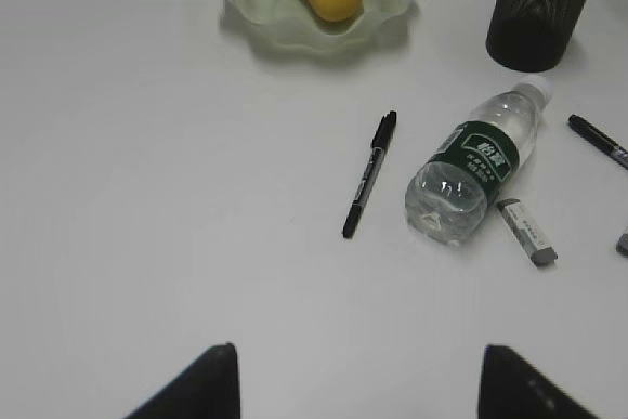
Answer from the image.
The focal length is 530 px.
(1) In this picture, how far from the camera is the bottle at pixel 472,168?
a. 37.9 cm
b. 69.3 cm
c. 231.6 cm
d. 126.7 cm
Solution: a. 37.9 cm
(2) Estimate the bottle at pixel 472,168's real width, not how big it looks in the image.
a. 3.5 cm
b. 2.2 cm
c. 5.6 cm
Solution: c. 5.6 cm
